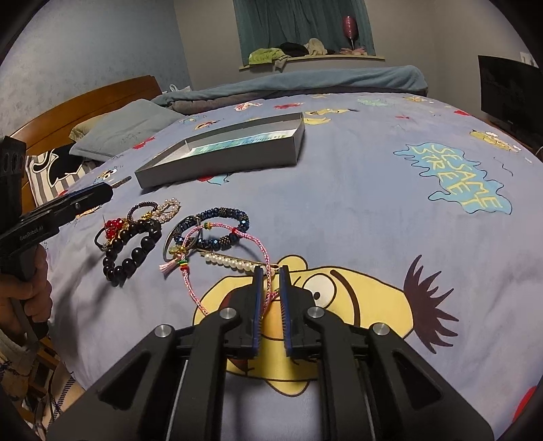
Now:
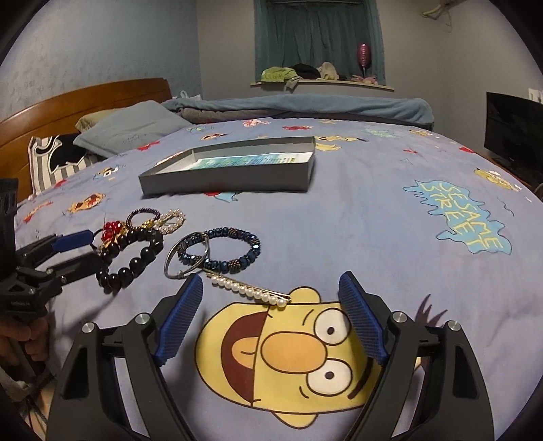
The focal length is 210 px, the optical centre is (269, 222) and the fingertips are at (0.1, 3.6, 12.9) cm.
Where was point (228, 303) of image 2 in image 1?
[221, 277]
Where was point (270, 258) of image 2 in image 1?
[259, 231]
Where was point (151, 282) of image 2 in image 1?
[152, 268]
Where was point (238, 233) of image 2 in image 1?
[227, 211]
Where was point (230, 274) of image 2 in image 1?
[222, 250]
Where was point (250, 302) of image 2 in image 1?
[241, 275]
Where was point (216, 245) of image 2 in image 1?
[208, 226]
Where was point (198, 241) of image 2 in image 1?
[192, 224]
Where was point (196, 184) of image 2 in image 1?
[190, 172]
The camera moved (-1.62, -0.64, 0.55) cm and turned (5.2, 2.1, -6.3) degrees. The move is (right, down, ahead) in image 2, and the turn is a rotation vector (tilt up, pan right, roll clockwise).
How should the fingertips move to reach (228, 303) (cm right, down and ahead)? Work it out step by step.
Same point in image 1: (221, 277)
Lens distortion: small
Without the rotation = (221, 277) rotated by (-5.2, -2.1, 6.3) degrees = (204, 292)
Disparity in x = 204 − 228 = -24 px
Pixels from centre = 204 − 269 = -65 px
Depth = (focal length × move right − pixels from centre × move ahead) / disparity = (210 × (-1.62) − (-65) × 0.55) / (-24) = (-340.2 − (-35.75)) / (-24) = -304.45 / (-24) = 12.7 cm
Right of the camera ≈ -2.6 cm
Down from the camera ≈ 5.2 cm
From the fingertips = (right, down, depth) − fingertips = (-2.6, 5.2, 12.7) − (0.1, 3.6, 12.9) = (-2.7, 1.6, -0.2) cm
Between the fingers? maybe
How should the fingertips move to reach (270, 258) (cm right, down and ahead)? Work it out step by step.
Same point in image 1: (259, 231)
Lens distortion: small
Without the rotation = (259, 231) rotated by (-5.2, -2.1, 6.3) degrees = (249, 249)
Disparity in x = 249 − 270 = -21 px
Pixels from centre = 249 − 269 = -20 px
Depth = (focal length × move right − pixels from centre × move ahead) / disparity = (210 × (-1.62) − (-20) × 0.55) / (-21) = (-340.2 − (-11)) / (-21) = -329.2 / (-21) = 15.7 cm
Right of the camera = (x − centre x) × depth / focal length = (270 − 269) × 15.7 / 210 = 0.1 cm
Down from the camera = (y − centre y) × depth / focal length = (258 − 222) × 15.7 / 210 = 2.7 cm
From the fingertips = (right, down, depth) − fingertips = (0.1, 2.7, 15.7) − (0.1, 3.6, 12.9) = (0.0, -0.9, 2.8) cm
Between the fingers? no
